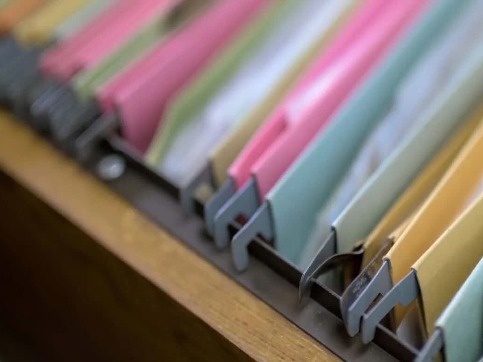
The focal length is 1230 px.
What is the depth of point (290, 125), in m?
0.405
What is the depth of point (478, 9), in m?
0.446
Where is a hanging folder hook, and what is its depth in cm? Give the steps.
Location: (365, 290)
Endpoints: (345, 327), (391, 242)
Size in pixels = √((391 − 345)² + (327 − 242)²) = 97 px
Physical size ≈ 2.8 cm
Depth = focal length × physical size / size in pixels = 1230 × 2.8 / 97 = 35.5 cm
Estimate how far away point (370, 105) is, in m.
0.414
